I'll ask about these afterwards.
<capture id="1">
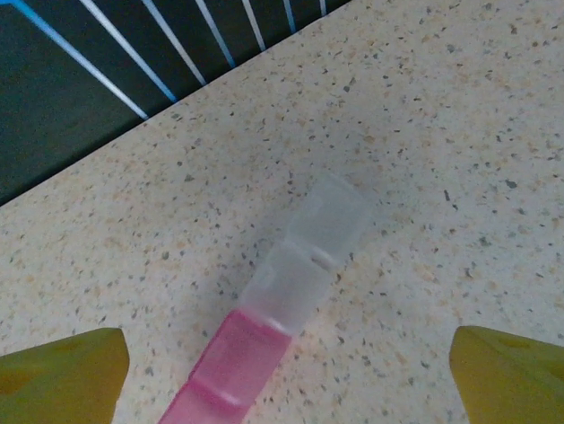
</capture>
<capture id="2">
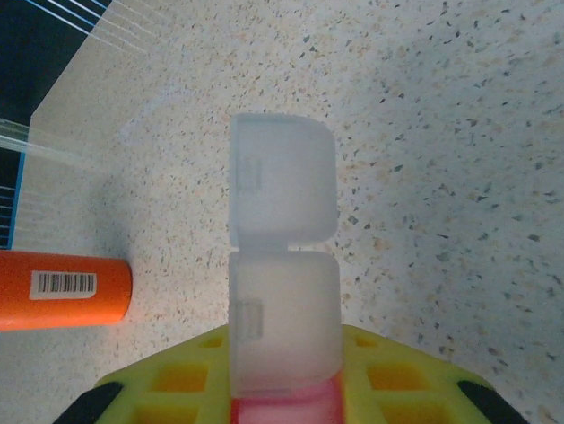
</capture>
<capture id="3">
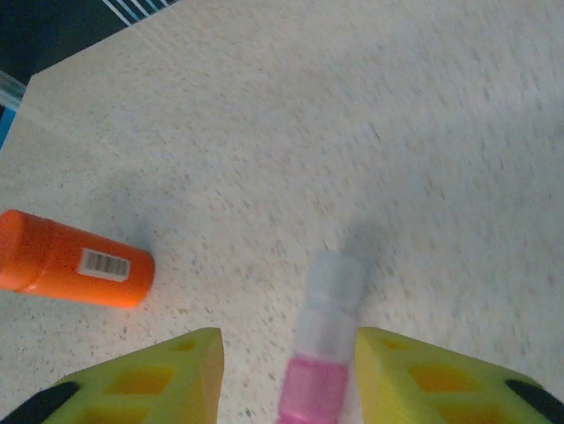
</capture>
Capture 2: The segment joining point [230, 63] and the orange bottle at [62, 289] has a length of 188 mm.
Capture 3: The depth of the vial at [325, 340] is 190 mm.
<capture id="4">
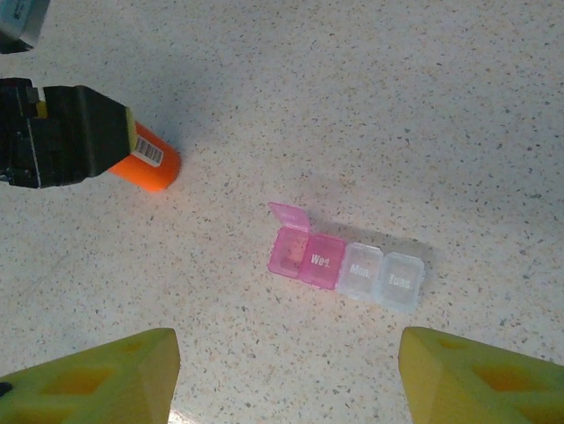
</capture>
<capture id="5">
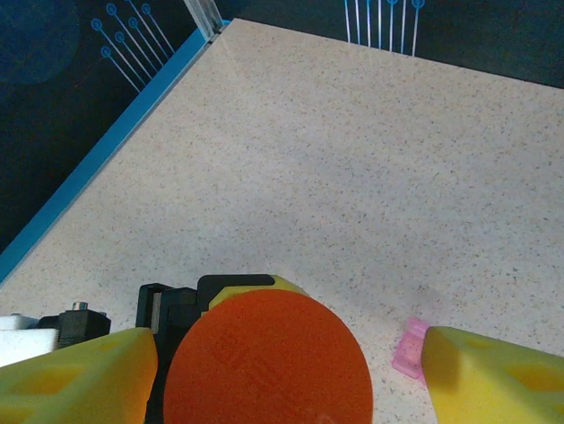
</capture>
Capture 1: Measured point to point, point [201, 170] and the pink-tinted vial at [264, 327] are 91 mm apart.
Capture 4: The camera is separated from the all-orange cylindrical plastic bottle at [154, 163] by 322 mm.
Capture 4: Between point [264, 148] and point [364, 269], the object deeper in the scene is point [264, 148].
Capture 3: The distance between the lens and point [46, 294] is 237 mm.
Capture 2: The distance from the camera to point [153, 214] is 269 mm.
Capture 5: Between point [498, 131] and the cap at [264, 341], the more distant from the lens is point [498, 131].
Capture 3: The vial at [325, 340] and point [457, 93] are 175 mm apart.
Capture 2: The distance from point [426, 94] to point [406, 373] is 111 mm.
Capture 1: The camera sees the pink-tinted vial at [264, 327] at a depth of 117 mm.
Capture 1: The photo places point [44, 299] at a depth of 176 mm.
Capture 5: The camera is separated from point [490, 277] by 370 mm.
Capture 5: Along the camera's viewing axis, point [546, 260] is 363 mm out.
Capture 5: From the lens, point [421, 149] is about 458 mm away.
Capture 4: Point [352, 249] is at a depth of 264 mm.
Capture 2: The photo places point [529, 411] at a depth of 100 mm.
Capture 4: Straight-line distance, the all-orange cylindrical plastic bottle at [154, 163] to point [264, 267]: 139 mm.
